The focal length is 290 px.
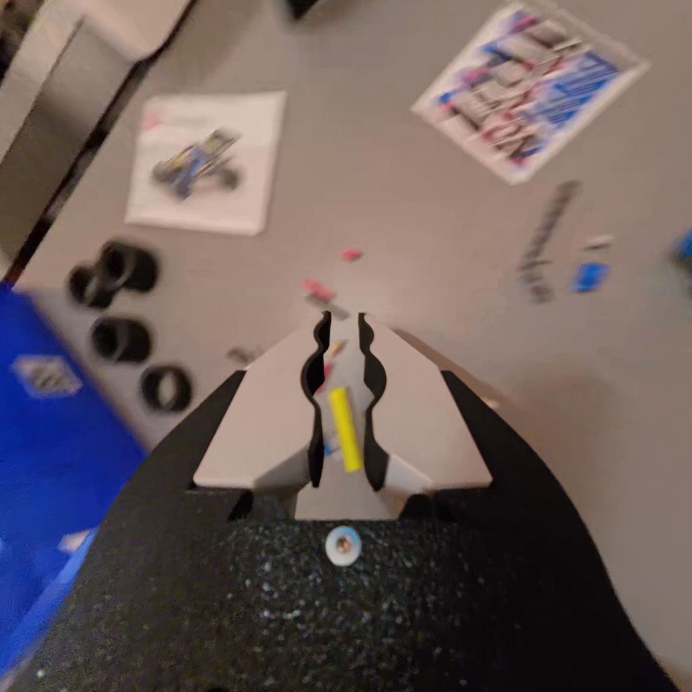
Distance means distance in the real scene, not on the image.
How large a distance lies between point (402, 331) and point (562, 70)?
173 mm

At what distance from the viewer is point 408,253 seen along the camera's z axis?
190 millimetres

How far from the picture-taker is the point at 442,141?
18.4cm

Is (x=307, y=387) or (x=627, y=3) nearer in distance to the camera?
(x=307, y=387)

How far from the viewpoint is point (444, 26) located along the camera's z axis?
0.185 m

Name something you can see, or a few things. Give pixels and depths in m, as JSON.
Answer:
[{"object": "yellow beam", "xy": [345, 430], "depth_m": 0.191}]

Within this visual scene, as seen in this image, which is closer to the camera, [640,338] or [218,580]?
[218,580]

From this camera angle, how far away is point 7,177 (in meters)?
0.311

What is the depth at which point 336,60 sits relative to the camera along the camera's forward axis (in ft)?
0.675

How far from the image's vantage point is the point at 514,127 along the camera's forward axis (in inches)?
6.79

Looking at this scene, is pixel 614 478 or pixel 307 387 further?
pixel 614 478

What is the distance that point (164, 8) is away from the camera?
0.247 metres

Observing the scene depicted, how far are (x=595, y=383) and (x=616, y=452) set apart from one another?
1.47 inches

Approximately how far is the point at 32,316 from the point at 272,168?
278 millimetres

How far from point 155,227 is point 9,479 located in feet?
0.656

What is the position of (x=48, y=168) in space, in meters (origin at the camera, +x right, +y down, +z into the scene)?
(-0.299, -0.179, 0.292)

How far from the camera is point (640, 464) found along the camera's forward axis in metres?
0.152

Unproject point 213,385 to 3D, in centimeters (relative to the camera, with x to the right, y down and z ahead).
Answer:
(-10.6, 3.2, 23.2)
